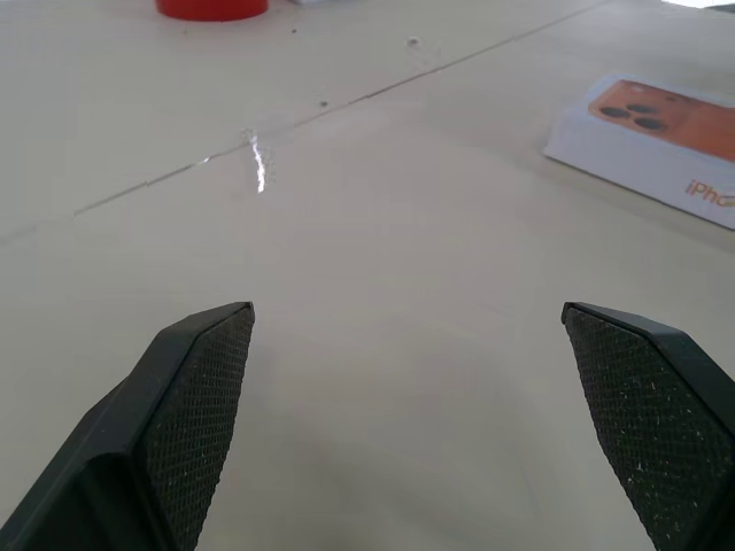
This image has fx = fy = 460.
Input: Does pixel (659, 451) lie farther from the camera than pixel (237, 134)? True or false?
Output: false
Input: Tell me how far into the scene pixel (201, 517) sits, measured from the camera. Round it.
Output: 7 centimetres
Input: Which is the more distant of pixel (625, 122) and pixel (577, 333)?
Output: pixel (625, 122)
Input: the depth at pixel (603, 167)? Round it.
Output: 25 centimetres
Input: what is distance of pixel (609, 83) to the camera
Round it.
Output: 29 centimetres
